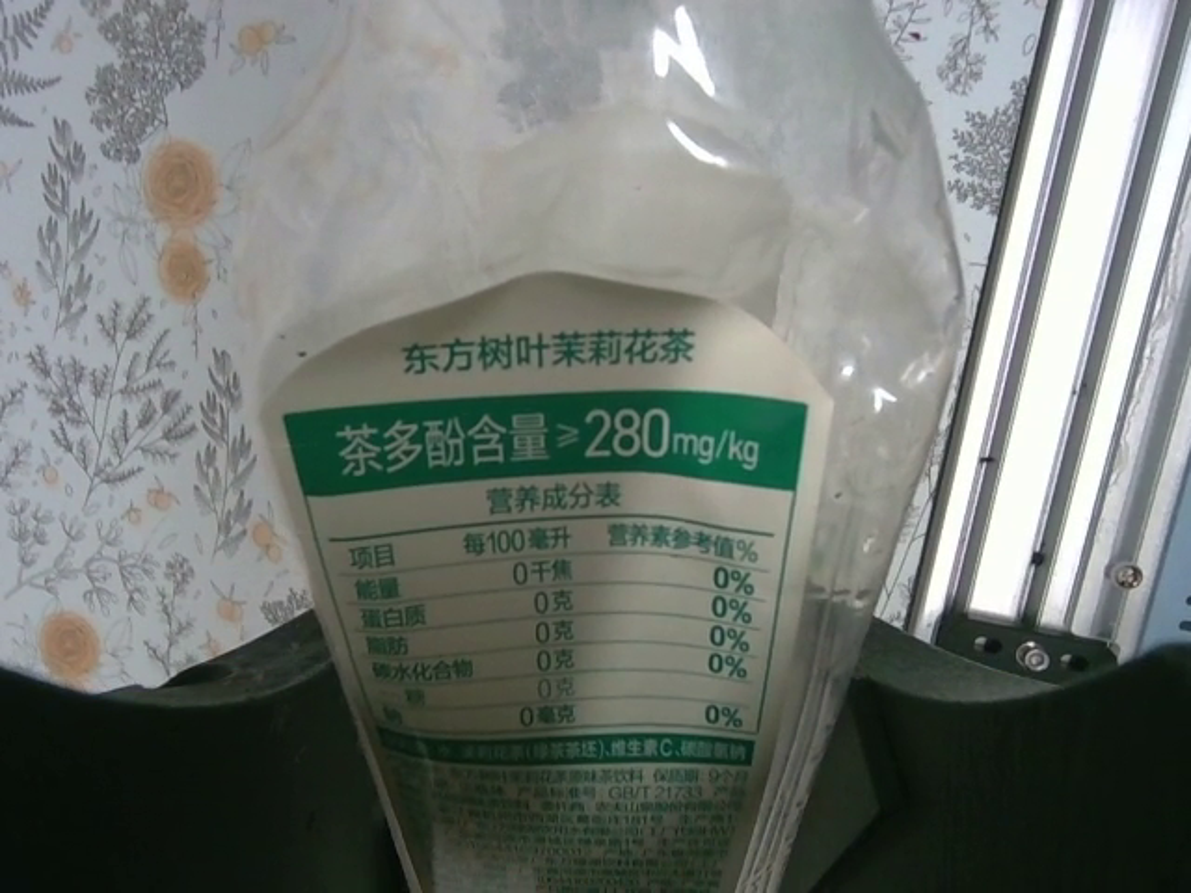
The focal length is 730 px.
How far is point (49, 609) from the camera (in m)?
0.405
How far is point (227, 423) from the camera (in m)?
0.372
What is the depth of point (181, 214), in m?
0.362
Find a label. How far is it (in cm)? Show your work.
Position in the image: (555, 503)
Edge pixels: (319, 584), (802, 584)
Apparent size = 802 - 319 = 483 px
Physical size: about 4.3 cm
Depth = focal length * physical size / apparent size = 730 * 4.3 / 483 = 6.5 cm
